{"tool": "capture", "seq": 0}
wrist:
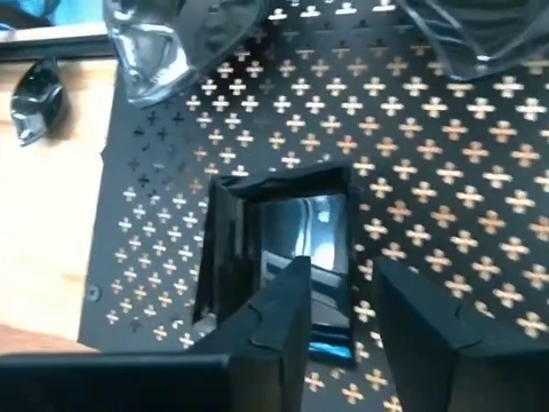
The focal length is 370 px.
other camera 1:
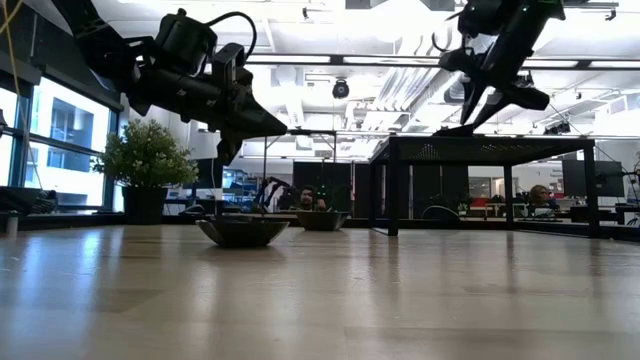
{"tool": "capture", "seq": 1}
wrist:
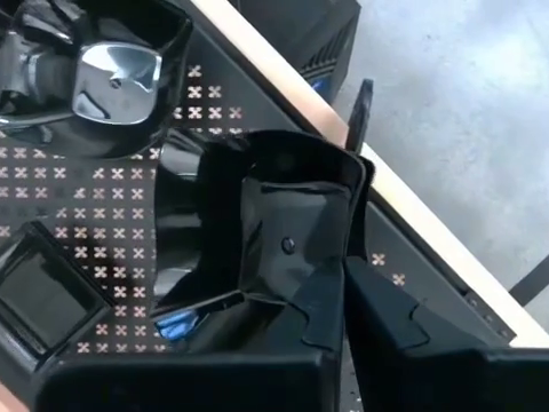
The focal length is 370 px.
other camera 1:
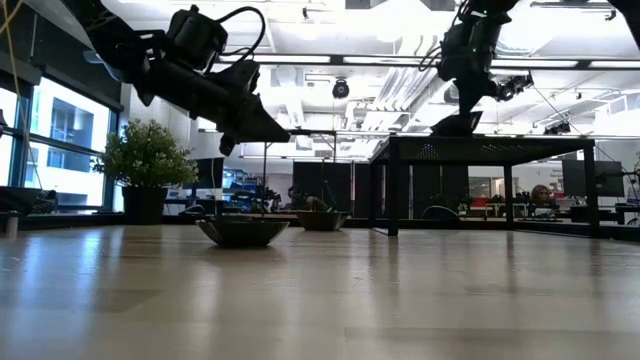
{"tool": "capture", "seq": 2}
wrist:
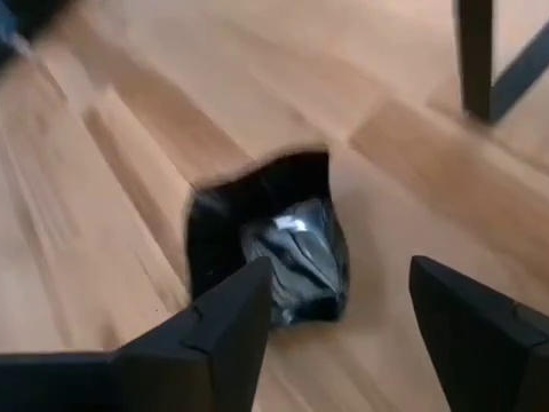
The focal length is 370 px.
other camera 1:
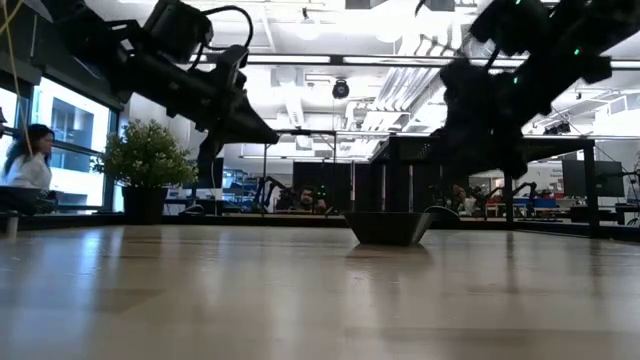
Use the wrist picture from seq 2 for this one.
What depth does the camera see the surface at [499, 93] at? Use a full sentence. The camera sees the surface at [499, 93] at a depth of 17.8 cm.
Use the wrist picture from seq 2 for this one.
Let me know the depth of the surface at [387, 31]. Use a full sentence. From where the picture was taken, the surface at [387, 31] is about 23.0 cm away.
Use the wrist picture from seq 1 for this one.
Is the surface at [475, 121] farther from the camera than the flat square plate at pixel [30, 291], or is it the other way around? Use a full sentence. Between the surface at [475, 121] and the flat square plate at pixel [30, 291], the more distant from the lens is the surface at [475, 121].
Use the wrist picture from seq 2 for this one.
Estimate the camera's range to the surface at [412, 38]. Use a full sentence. From the lens, the surface at [412, 38] is about 21.8 cm away.
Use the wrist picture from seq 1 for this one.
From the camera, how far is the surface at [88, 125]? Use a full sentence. The z-distance from the camera to the surface at [88, 125] is 19.5 cm.
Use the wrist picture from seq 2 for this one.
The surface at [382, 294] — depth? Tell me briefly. The surface at [382, 294] sits 17.4 cm from the camera.
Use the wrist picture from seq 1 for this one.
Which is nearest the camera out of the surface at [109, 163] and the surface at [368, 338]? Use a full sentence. Of the surface at [109, 163] and the surface at [368, 338], the camera is closer to the surface at [368, 338].
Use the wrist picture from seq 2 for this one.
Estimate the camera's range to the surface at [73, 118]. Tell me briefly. The surface at [73, 118] sits 38.4 cm from the camera.
